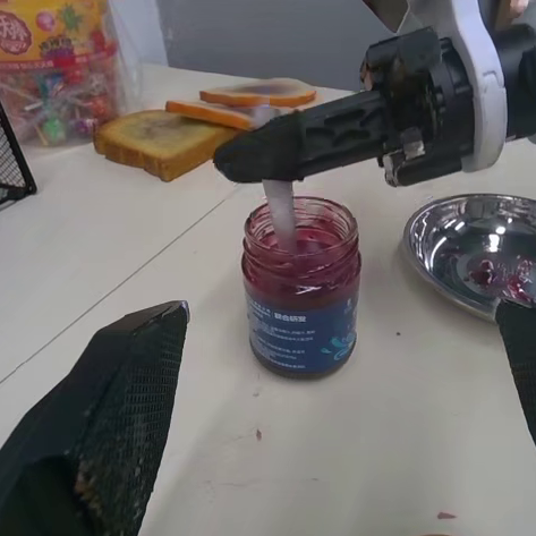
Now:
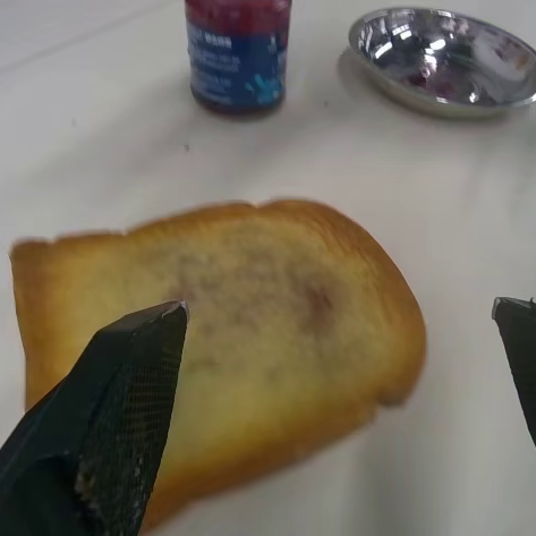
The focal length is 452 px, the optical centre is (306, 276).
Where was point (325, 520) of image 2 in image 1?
out of view
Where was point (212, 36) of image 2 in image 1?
[283, 316]
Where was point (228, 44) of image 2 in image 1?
[302, 320]
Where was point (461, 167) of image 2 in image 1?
out of view
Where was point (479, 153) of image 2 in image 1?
out of view
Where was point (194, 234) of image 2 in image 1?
out of view
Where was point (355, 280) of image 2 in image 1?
out of view
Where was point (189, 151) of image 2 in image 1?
[270, 446]
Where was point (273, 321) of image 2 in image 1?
out of view
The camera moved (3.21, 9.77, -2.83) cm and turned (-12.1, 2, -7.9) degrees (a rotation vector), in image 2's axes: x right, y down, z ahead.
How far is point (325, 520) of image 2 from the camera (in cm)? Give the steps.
Same point in image 1: out of view, so can't triangulate
Depth ~ 13.6 cm
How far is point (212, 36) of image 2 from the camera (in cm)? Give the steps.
Same point in image 1: (283, 316)
Lens distortion: small
Without the rotation = (283, 316) rotated by (12.1, -2, 7.9) degrees = (268, 216)
Parallax in y = 216 - 36 = 180 px
Pixels from centre = 216 - 276 = -60 px
Depth = (focal length * move down - pixels from centre * move ahead) / parallax = (452 * 9.77 - (-60) * (-2.83)) / 180 = (4416.04 - 169.8) / 180 = 4246.24 / 180 = 23.6 cm
